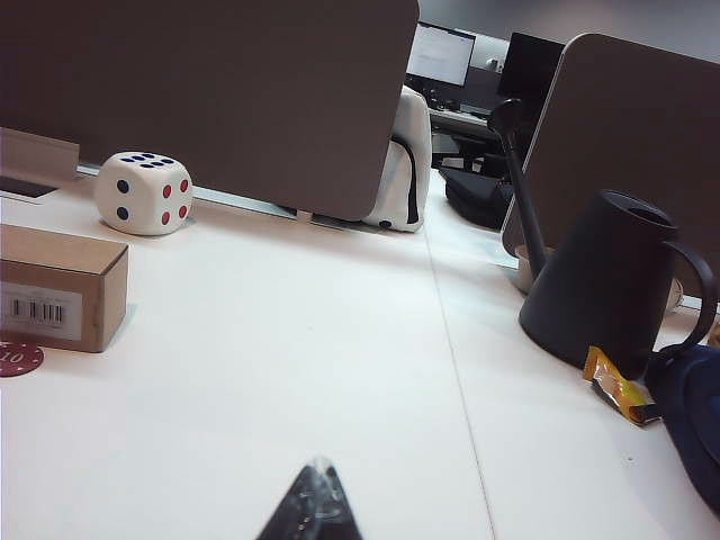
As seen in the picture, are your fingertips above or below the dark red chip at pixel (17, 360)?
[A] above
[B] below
B

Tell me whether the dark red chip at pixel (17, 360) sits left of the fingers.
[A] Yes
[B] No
A

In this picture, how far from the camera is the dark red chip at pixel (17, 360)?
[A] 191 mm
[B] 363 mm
B

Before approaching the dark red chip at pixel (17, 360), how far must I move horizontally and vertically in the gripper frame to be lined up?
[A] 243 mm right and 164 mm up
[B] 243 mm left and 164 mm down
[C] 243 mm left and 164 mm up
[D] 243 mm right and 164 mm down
B

